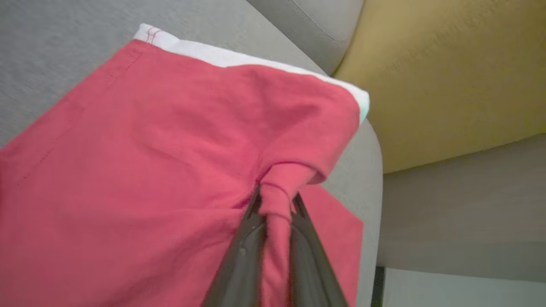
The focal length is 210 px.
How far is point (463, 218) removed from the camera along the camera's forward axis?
0.424 m

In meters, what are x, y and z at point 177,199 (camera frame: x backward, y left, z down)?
(-0.149, 0.068, 0.021)

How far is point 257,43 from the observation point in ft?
0.887

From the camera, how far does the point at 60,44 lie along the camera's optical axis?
141 millimetres

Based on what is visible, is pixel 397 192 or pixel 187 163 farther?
pixel 397 192

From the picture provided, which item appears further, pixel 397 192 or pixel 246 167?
pixel 397 192

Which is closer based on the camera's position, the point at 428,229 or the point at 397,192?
the point at 428,229

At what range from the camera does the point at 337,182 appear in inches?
11.23

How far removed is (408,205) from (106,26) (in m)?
0.637

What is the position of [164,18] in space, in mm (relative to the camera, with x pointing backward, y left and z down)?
(-197, 105, -147)

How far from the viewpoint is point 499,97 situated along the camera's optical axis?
0.328m

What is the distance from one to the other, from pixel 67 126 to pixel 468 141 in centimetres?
60.7

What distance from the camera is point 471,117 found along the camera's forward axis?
14.57 inches

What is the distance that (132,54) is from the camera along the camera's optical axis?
17.1 centimetres

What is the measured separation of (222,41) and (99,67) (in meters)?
0.128

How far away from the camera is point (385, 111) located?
422 millimetres

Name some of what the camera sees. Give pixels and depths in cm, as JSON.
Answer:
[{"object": "red garment", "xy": [149, 162], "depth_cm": 14.8}, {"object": "yellow backrest", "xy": [448, 76], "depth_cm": 33.2}]

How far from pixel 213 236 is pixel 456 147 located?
1.766 feet
